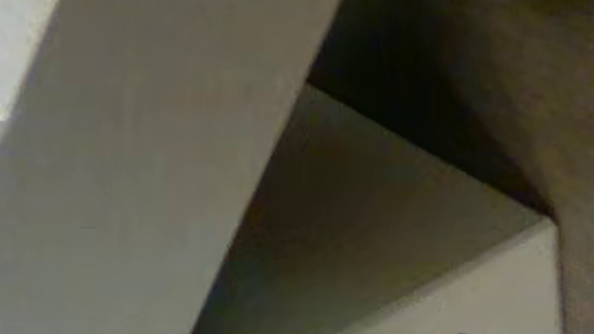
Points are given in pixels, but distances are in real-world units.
Pixel x=126, y=288 lies at a distance from pixel x=170, y=14 of about 4.2 centimeters.
Depth comparison of pixel x=588, y=99 and pixel x=386, y=240: the farther is pixel x=386, y=240.
Straight-line distance, pixel x=254, y=58 to pixel x=386, y=240: 7.1 centimeters.
From where the picture was taken, pixel x=170, y=14 is about 10.3 centimeters away.
The z-distance from the camera to pixel x=139, y=247 is 11.4 centimeters.
Between pixel x=126, y=288 and pixel x=333, y=234, the one closer to the camera is pixel x=126, y=288.
Pixel x=254, y=58 appears at a camera distance of 11.0 centimeters.
